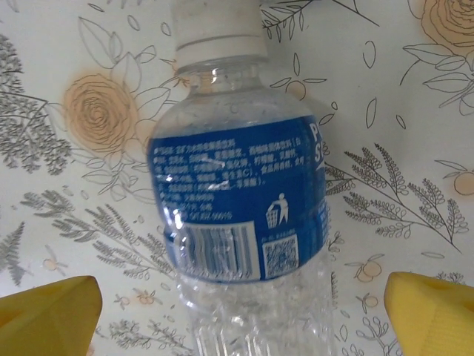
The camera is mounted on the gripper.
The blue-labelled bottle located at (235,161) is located 4.3 centimetres from the end effector's fingertips.
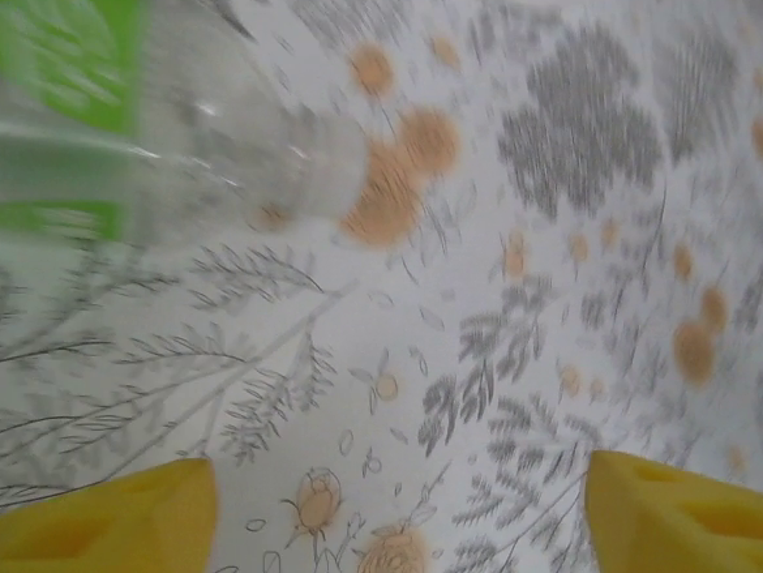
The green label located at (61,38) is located 11.2 centimetres from the end effector's fingertips.
